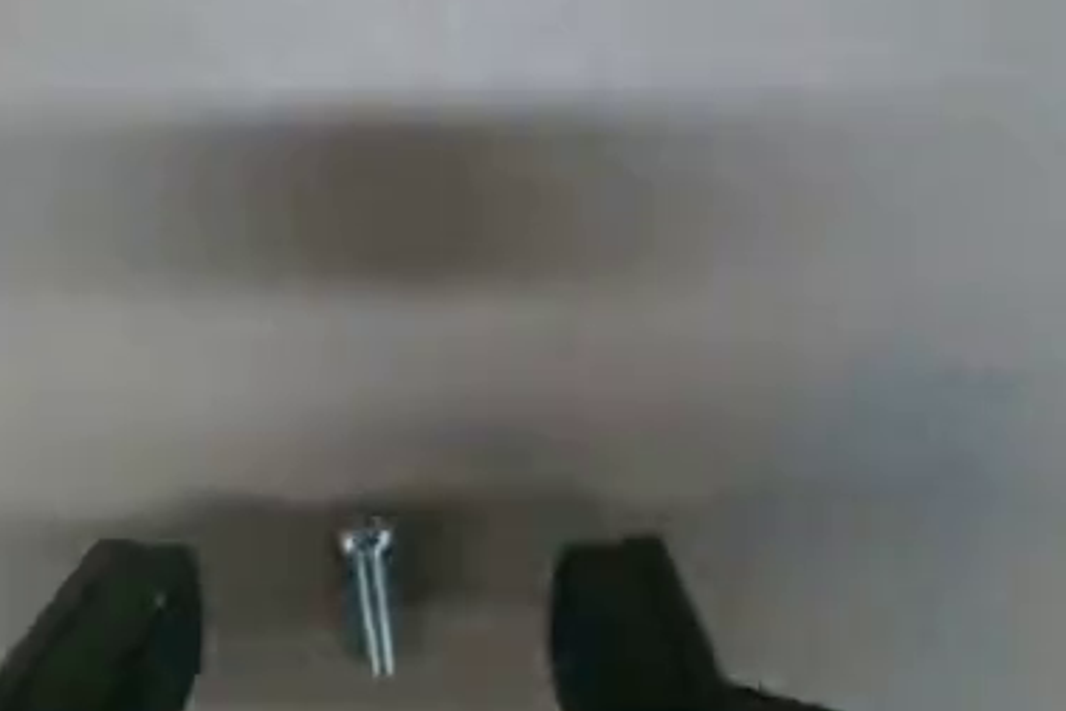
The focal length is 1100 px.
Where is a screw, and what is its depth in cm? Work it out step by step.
Pixel: (365, 545)
Opposite edges: (366, 520), (366, 655)
Size in the image = 655 - 520 = 135 px
Physical size: about 2.3 cm
Distance from the camera = focal length * physical size / size in the image = 1100 * 2.3 / 135 = 18.7 cm
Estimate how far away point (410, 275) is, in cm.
18.0
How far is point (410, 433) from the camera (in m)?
0.183
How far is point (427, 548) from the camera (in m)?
0.185
